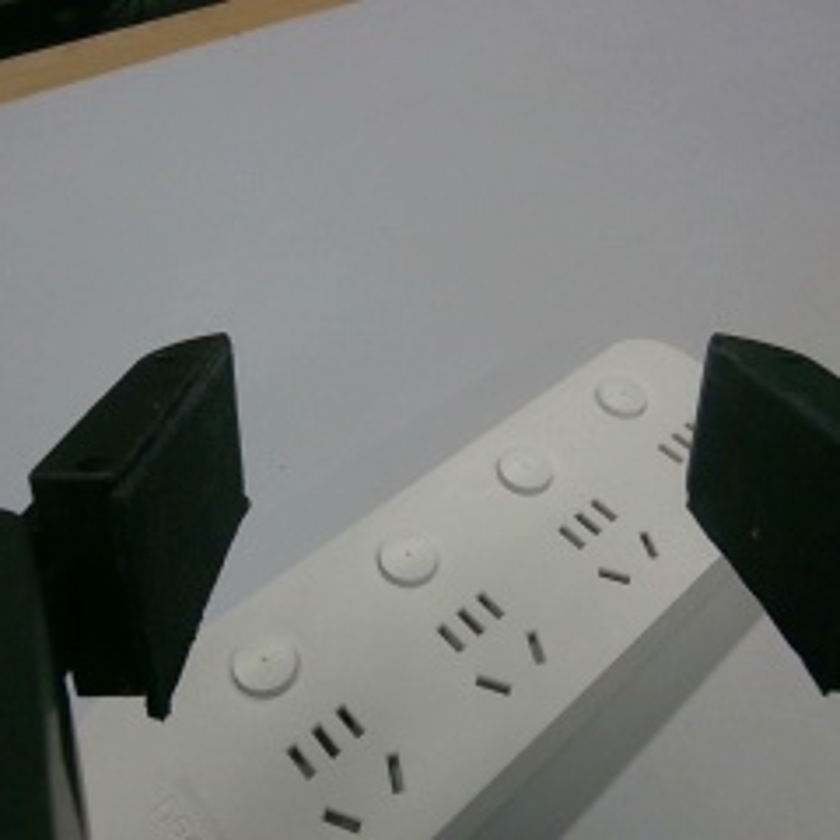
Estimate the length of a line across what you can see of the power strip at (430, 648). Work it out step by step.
True size: about 7.0 cm
Edges: (348, 529), (521, 780)
Apparent size = sqrt((521 - 348)^2 + (780 - 529)^2) = 305 px
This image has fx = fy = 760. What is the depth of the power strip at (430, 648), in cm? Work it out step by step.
Distance from the camera = focal length * true size / apparent size = 760 * 7.0 / 305 = 17.4 cm
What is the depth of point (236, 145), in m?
0.381
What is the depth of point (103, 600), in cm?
7.7
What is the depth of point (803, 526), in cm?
8.6
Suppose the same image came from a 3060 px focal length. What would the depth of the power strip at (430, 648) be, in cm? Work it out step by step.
Distance from the camera = focal length * true size / apparent size = 3060 * 7.0 / 305 = 70.2 cm
